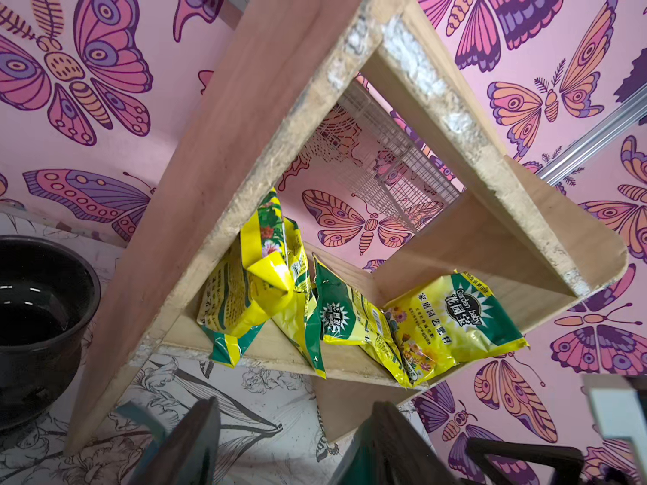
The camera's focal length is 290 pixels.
[INFO] the black vase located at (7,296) observed depth (cm): 23
[INFO] sideways alignment to the black vase (cm; use signs: + is right): -23
